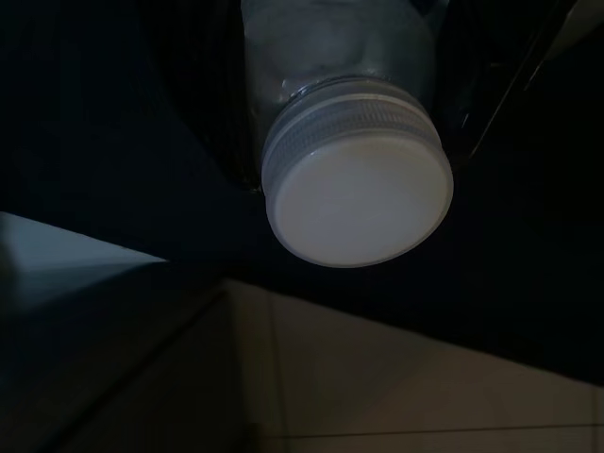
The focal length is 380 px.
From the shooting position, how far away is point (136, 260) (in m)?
0.714

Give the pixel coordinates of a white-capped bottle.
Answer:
(355,190)

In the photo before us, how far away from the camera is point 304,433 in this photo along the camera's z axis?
0.790 metres

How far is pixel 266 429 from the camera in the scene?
79.3 cm
